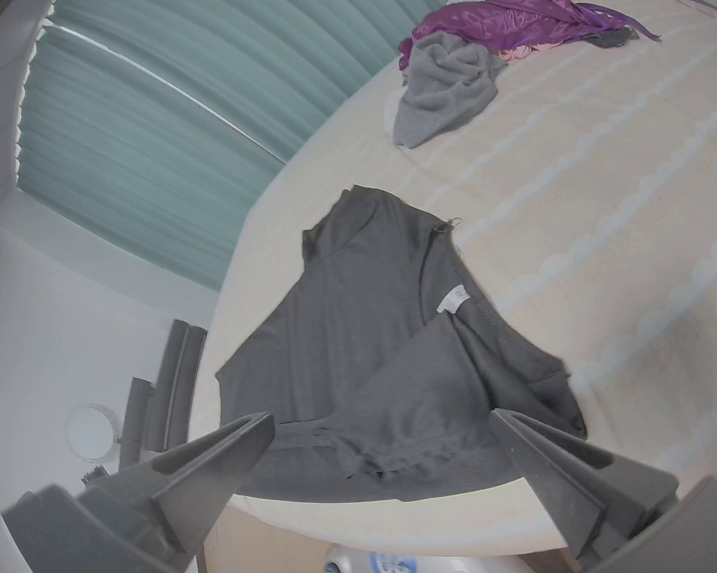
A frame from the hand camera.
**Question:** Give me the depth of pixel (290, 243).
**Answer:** 54.8 cm

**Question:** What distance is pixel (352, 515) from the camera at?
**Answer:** 16.3 cm

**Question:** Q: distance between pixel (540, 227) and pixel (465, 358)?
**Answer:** 12.6 cm

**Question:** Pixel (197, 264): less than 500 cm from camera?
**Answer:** yes

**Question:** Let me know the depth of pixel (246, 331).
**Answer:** 53.1 cm

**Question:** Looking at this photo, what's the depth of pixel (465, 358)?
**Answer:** 16.0 cm

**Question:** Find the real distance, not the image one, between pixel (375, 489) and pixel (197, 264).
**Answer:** 256.7 cm

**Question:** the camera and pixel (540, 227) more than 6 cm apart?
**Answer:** yes

